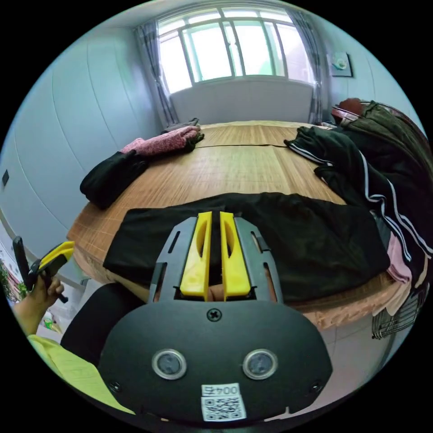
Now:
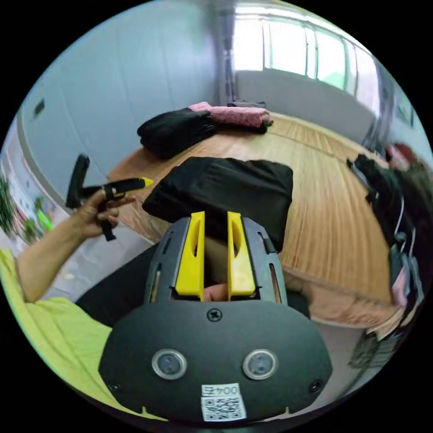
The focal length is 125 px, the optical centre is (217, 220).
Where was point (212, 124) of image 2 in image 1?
[142, 160]
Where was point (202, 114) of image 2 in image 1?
[128, 155]
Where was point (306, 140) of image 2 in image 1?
[237, 140]
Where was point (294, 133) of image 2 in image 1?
[225, 138]
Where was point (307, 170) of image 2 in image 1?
[231, 173]
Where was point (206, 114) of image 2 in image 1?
[133, 153]
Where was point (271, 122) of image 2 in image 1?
[202, 135]
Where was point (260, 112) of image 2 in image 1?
[182, 132]
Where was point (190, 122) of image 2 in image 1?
[118, 168]
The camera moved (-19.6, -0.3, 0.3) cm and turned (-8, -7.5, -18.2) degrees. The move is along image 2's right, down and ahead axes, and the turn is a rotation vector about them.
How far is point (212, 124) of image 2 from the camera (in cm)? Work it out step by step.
Same point in image 1: (142, 160)
Lens distortion: too large to triangulate
Estimated depth ≈ 61.7 cm
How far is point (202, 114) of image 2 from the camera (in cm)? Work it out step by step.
Same point in image 1: (128, 155)
Lens distortion: too large to triangulate
Estimated depth ≈ 52.1 cm
